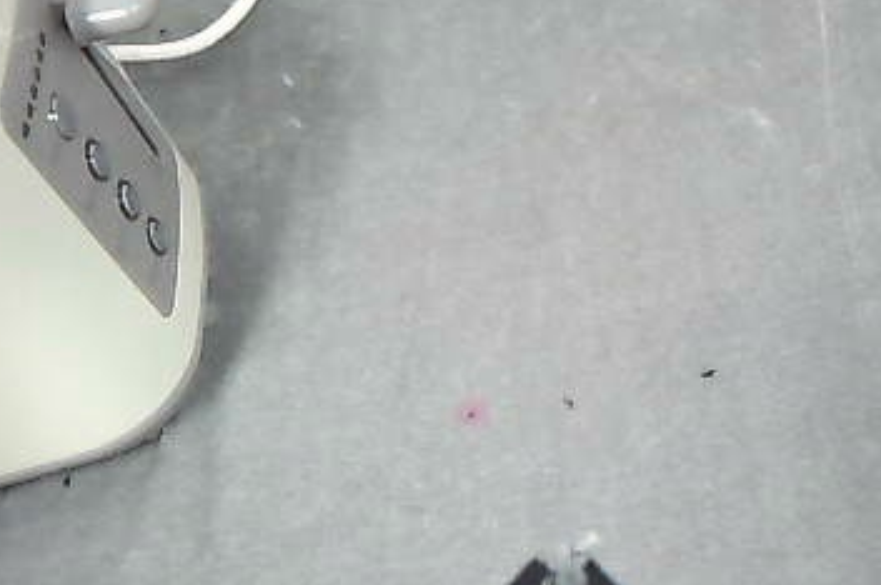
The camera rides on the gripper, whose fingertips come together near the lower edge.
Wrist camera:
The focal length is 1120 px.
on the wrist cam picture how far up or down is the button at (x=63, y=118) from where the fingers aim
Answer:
1.7 centimeters up.
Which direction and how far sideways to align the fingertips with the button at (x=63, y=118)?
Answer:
From here, 15.8 centimeters left.
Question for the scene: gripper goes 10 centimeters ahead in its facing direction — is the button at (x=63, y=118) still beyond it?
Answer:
yes
